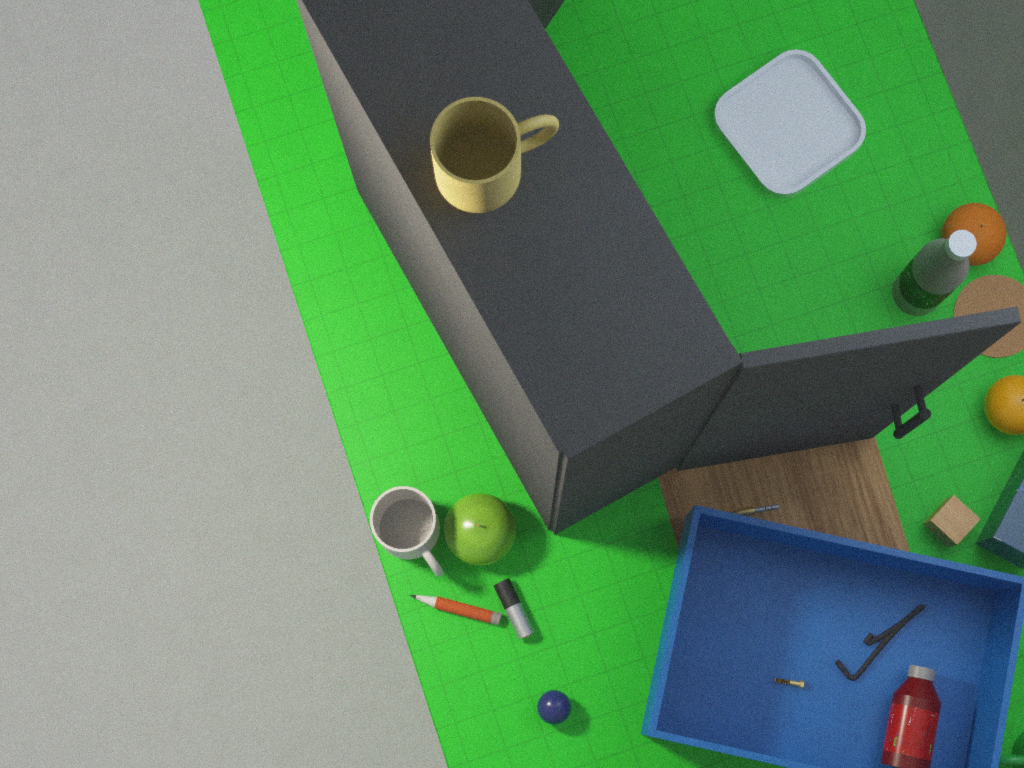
**Question:** Give me the depth of the block at pixel 951,521. Give it in feet.
**Answer:** About 6.8 feet from the camera.

**Question:** Range to the mug at pixel 406,525? Give it in feet.
**Answer:** Around 7.0 feet.

**Question:** Along the viewing direction, how far away is the tray at pixel 789,124? Give it in feet.
**Answer:** Maybe 7.2 feet.

**Question:** Quick one: depth of the bottle at pixel 933,273? Give it in feet.
**Answer:** 6.6 feet.

**Question:** What depth would a depth sensor at the camera report for the spot at pixel 499,446? Give it in feet.
**Answer:** I'd estimate 7.0 feet.

**Question:** how far away is the spot at pixel 594,494 from the camera in this shot
Give it in feet.
**Answer:** Roughly 6.2 feet.

**Question:** Which one is closer to the lens, the spot at pixel 1018,245 or the spot at pixel 507,729, in this image?
**Answer:** The spot at pixel 507,729, it seems.

**Question:** I want to know how far the spot at pixel 721,513 is from the camera. Give it in feet.
**Answer:** Looks like 6.6 feet.

